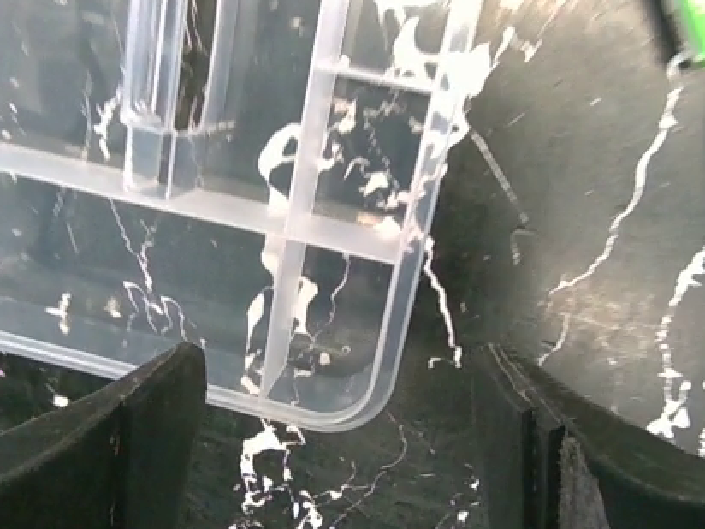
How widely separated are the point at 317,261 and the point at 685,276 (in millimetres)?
110

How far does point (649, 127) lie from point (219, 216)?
0.128 m

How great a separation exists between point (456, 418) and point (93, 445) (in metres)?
0.148

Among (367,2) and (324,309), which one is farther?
(324,309)

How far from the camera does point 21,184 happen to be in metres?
0.220

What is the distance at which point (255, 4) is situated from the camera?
19.3 cm

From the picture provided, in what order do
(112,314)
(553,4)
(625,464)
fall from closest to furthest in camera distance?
(625,464) → (553,4) → (112,314)

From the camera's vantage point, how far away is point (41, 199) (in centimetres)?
22.0

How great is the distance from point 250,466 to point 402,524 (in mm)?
57

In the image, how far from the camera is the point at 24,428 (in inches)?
3.71

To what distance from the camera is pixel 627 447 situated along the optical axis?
85 millimetres

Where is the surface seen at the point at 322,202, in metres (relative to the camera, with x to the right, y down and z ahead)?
(-0.009, -0.019, 0.205)

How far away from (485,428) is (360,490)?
0.106m

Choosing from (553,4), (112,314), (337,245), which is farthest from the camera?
(112,314)

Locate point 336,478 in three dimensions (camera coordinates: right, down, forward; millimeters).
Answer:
(-5, 74, 231)

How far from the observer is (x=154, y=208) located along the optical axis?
0.213 meters

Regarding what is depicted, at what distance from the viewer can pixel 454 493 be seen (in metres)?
0.225

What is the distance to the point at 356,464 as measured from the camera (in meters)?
0.228

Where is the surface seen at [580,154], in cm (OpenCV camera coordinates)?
(6.5, -3.1, 18.9)

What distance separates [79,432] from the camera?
0.091 meters

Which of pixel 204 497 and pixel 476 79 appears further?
pixel 204 497

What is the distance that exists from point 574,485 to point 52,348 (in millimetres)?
184

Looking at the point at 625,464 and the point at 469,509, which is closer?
the point at 625,464
